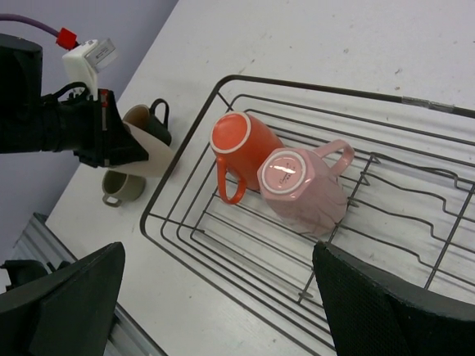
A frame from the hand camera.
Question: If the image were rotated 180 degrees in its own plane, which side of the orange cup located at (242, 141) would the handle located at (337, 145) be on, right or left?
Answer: left

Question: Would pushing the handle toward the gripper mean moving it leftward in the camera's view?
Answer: yes

